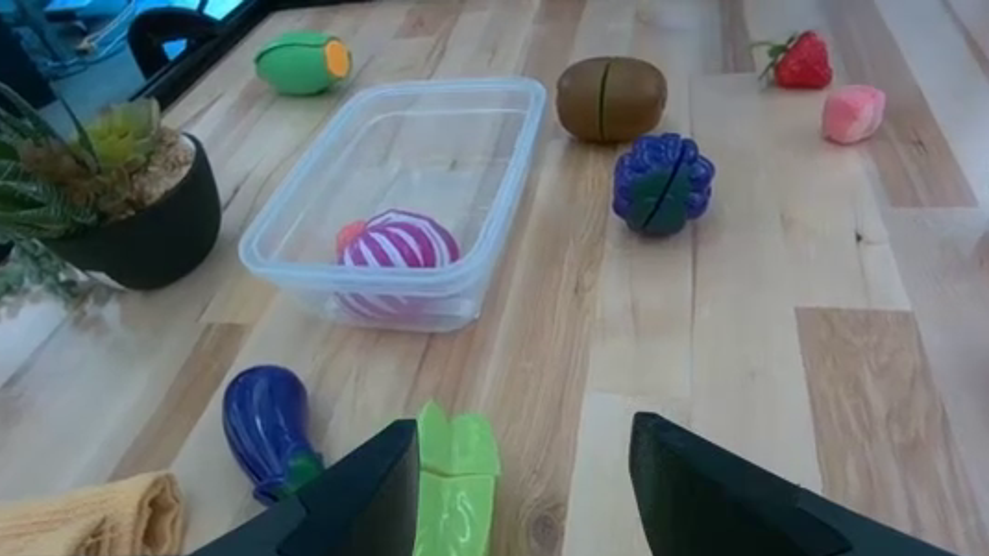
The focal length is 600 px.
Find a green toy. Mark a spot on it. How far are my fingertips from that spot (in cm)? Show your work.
Where the fingertips would meet: pixel (521, 444), depth: about 11.0 cm
Green toy: pixel (305, 61), depth: about 47.7 cm
Ahead = object depth - fingertip depth = 47.7 - 11.0 = 36.7 cm
Right of the fingertips: about -13.9 cm
Down from the fingertips: about -24.2 cm
Total distance = sqrt(ahead^2 + right^2 + down^2) = sqrt(36.7^2 + (-13.9)^2 + (-24.2)^2) = 46.1 cm
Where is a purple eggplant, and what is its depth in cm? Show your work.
Position in the image: (265, 399)
Edges: (229, 443), (306, 425)
Size in the image = sqrt((306 - 229)^2 + (443 - 425)^2) = 79 px
True size: about 3.1 cm
Distance = focal length * true size / size in the image = 600 * 3.1 / 79 = 23.5 cm
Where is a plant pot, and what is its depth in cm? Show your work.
Position in the image: (146, 250)
Edges: (96, 272), (216, 182)
Size in the image = sqrt((216 - 96)^2 + (272 - 182)^2) = 150 px
True size: about 8.3 cm
Distance = focal length * true size / size in the image = 600 * 8.3 / 150 = 33.2 cm
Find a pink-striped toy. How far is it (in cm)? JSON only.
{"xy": [400, 239], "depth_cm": 28.0}
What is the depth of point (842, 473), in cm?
21.4
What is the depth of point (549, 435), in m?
0.245
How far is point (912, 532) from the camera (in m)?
0.197
